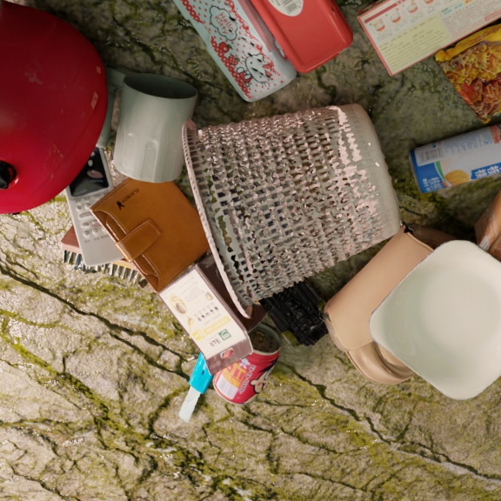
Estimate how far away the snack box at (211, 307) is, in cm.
99.0
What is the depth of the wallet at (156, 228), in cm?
95.7
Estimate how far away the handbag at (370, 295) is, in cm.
96.4
